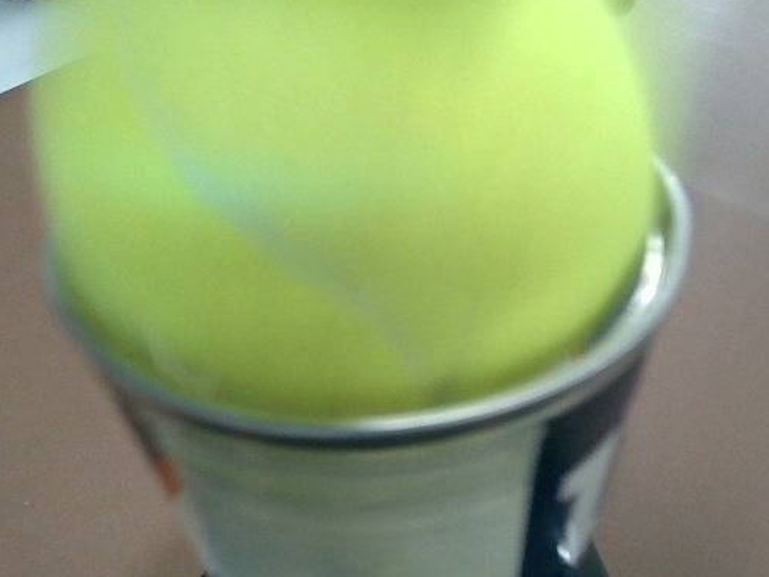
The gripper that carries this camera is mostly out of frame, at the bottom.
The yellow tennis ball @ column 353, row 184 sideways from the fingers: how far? left: 1.1 cm
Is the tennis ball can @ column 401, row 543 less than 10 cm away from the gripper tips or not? yes
